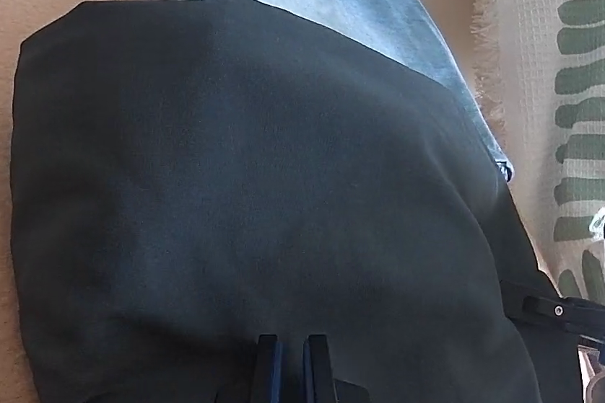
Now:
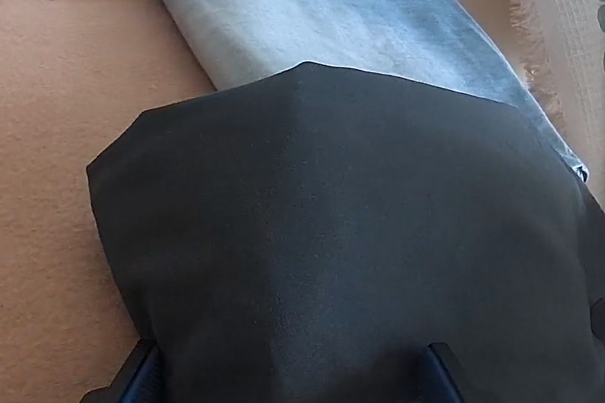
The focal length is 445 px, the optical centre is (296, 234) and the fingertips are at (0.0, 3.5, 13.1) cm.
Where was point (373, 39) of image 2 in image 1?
[319, 6]
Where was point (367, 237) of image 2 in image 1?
[255, 158]
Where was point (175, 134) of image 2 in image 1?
[102, 28]
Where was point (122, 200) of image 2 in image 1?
[41, 82]
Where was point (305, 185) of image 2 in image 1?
[204, 98]
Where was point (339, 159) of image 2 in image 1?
[242, 85]
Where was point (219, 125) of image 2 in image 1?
[143, 29]
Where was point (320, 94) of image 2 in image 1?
[245, 24]
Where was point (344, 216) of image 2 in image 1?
[236, 134]
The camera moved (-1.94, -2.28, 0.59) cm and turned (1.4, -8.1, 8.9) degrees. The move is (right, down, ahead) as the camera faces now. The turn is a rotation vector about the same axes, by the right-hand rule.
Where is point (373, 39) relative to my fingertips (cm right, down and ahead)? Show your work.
In image 1: (319, 6)
Lens distortion: too large to triangulate
Depth by eye ≈ 26.1 cm
Right of the camera ≈ 4.9 cm
Down from the camera ≈ -12.4 cm
From the fingertips = (right, down, depth) − fingertips = (4.9, -12.4, 26.1) − (0.0, 3.5, 13.1) = (4.9, -15.9, 13.0) cm
Between the fingers? no
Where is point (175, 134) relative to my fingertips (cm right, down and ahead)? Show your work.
In image 1: (102, 28)
Lens distortion: too large to triangulate
Depth by eye ≈ 12.2 cm
Right of the camera ≈ -3.5 cm
Down from the camera ≈ -2.9 cm
From the fingertips = (right, down, depth) − fingertips = (-3.5, -2.9, 12.2) − (0.0, 3.5, 13.1) = (-3.5, -6.4, -0.9) cm
Between the fingers? no
